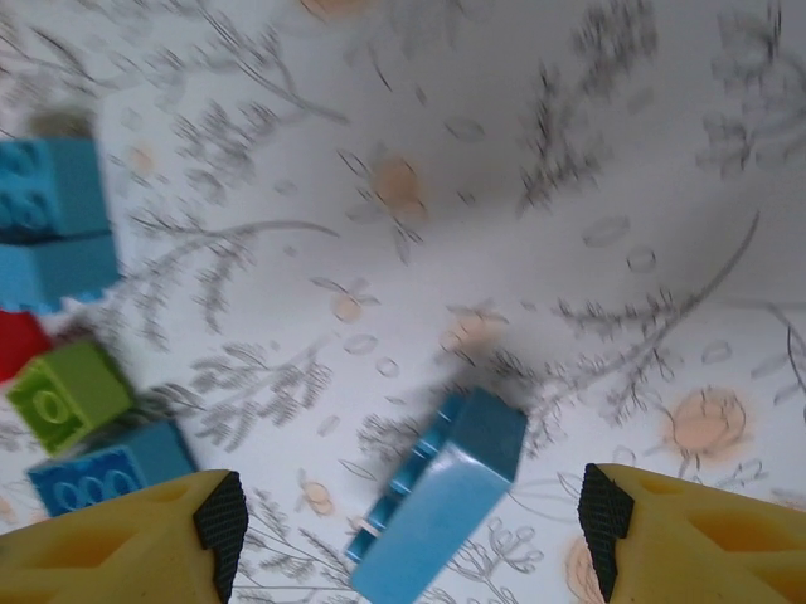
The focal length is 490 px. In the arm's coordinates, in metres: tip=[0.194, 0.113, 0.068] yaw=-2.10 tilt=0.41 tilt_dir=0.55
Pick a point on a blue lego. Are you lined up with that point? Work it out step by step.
Blue lego: pixel (460, 468)
Where the gripper would land: (472, 387)
Error right in the image ≈ 0.003 m
Error up in the image ≈ -0.012 m
Image right, in the arm's axes = (cos(yaw), sin(yaw)) = (cos(-2.10), sin(-2.10)) = (-0.505, -0.863)
Image up, in the arm's axes = (-sin(yaw), cos(yaw)) = (0.863, -0.505)
Move = error right × image right + error up × image up = 0.003 × (-0.505, -0.863) + (-0.012) × (0.863, -0.505) = (-0.012, 0.003) m
New position = tip + move = (0.194, 0.113) + (-0.012, 0.003) = (0.182, 0.116) m
Length of the move = √((-0.012)² + 0.003²) = 0.012 m
Lined up (within 0.02 m)? 0.012 < 0.02, so yes
